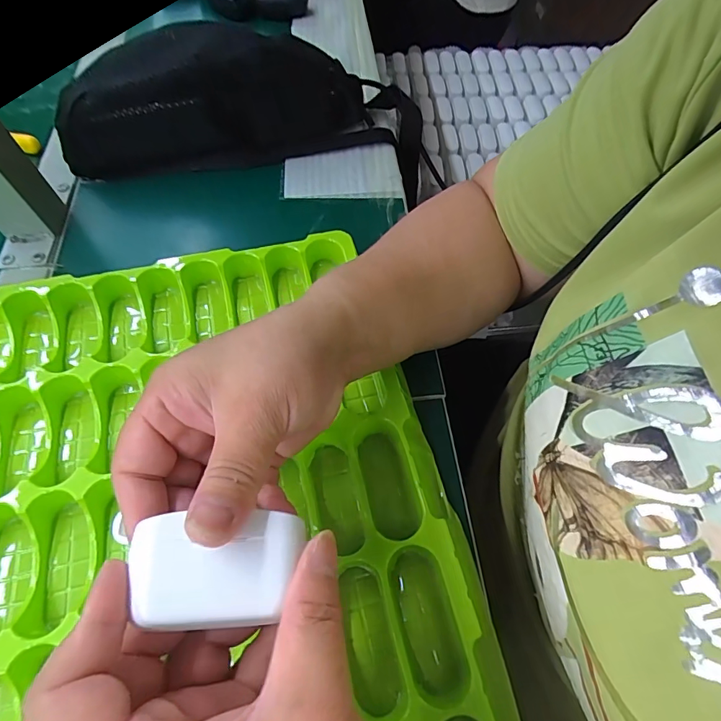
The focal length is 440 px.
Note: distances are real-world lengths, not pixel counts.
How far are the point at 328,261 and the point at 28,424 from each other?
0.242 meters

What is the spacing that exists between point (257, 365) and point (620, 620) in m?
0.184

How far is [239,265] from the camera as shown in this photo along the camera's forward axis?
346mm

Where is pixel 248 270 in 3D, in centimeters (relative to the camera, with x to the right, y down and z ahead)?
(-8.9, -7.2, 35.1)

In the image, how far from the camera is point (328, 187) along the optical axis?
40.7cm

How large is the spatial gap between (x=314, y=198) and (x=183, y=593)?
34.2 cm

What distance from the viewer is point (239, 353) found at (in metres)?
0.192

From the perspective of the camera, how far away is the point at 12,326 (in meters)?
0.324

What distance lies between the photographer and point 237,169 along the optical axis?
0.417 meters

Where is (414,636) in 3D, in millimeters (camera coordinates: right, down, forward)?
(30, 151, 243)

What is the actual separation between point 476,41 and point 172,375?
0.995 m

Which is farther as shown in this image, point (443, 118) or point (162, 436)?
point (443, 118)

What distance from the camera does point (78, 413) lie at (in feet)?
0.994

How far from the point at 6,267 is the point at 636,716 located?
1.598 feet

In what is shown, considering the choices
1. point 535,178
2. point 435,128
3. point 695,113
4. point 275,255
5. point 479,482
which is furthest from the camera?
point 435,128

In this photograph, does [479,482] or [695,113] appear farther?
[479,482]

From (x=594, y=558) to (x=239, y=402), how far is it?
171 mm

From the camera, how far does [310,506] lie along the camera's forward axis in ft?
0.909

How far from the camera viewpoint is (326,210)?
41.4 cm

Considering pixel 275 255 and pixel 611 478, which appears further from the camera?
pixel 275 255

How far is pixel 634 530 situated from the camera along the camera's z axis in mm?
186

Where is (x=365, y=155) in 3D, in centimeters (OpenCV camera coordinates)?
(0.5, -19.8, 42.8)

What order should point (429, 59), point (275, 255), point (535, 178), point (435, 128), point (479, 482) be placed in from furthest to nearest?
point (429, 59) > point (435, 128) > point (479, 482) > point (275, 255) > point (535, 178)
